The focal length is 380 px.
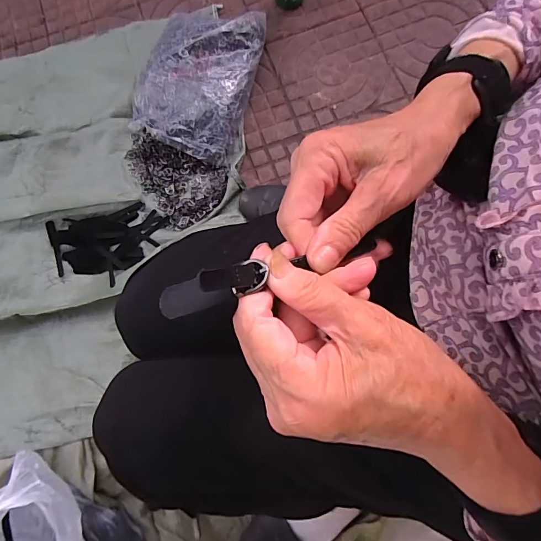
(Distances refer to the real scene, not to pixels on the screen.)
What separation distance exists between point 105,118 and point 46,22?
0.33 metres

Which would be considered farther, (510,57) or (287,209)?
(510,57)

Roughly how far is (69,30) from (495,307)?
1039 millimetres

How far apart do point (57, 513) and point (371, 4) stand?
1068 millimetres

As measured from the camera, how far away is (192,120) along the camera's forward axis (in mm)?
737

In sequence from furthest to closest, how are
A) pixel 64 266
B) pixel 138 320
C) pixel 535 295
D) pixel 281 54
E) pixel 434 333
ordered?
pixel 281 54 > pixel 64 266 > pixel 138 320 > pixel 434 333 > pixel 535 295

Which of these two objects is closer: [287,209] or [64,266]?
[287,209]

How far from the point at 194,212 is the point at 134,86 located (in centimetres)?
31.9

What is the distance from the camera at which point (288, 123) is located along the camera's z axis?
0.81 meters

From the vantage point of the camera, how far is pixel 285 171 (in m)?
0.80

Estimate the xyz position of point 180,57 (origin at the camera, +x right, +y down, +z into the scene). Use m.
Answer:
(-0.191, -0.452, 0.738)

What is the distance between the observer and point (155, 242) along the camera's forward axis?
29.50 inches

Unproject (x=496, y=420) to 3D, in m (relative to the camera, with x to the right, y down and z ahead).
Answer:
(0.099, 0.064, 0.195)

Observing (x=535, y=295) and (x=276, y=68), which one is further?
(x=276, y=68)

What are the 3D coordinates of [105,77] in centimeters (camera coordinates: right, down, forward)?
(-37.7, -44.2, 78.6)

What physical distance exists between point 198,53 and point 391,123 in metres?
0.69

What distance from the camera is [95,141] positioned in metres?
0.76

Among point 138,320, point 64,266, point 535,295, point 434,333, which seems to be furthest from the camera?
point 64,266

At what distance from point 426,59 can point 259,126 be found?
0.40 meters

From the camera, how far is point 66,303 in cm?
70.0

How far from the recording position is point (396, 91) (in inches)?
32.29

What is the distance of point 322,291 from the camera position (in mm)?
198

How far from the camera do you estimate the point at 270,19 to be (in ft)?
2.72
